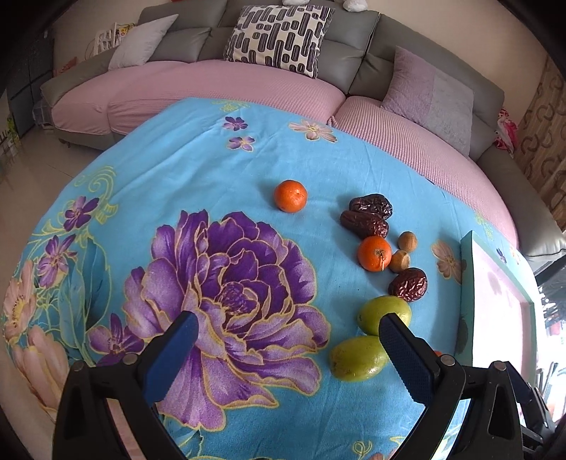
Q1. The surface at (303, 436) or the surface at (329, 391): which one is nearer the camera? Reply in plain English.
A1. The surface at (303, 436) is nearer the lens.

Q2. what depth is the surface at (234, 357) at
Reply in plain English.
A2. 144 millimetres.

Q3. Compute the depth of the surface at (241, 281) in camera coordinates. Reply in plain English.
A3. I'd estimate 178 millimetres.

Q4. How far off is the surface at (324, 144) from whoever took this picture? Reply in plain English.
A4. It's 328 millimetres away.

